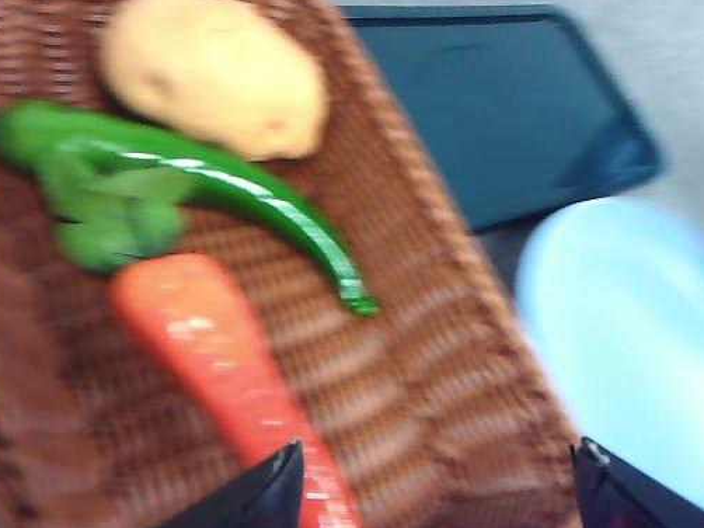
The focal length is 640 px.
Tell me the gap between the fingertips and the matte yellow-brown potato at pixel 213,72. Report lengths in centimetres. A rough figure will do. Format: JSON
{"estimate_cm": 20}
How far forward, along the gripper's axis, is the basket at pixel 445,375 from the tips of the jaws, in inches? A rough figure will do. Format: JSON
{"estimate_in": 6}
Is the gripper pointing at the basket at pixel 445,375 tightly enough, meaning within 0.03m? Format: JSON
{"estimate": false}
